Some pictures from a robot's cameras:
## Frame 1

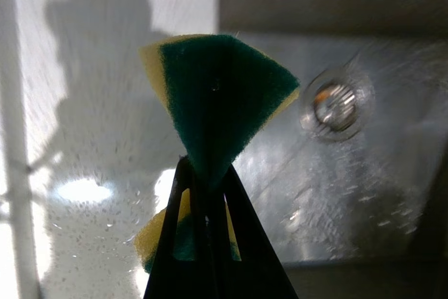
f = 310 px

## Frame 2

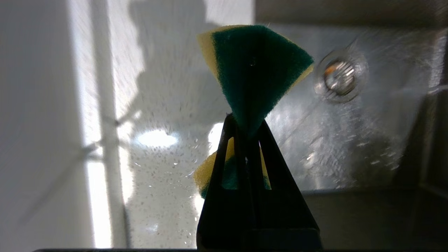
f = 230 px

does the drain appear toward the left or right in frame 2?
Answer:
Right.
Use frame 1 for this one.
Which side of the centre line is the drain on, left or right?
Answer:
Right.
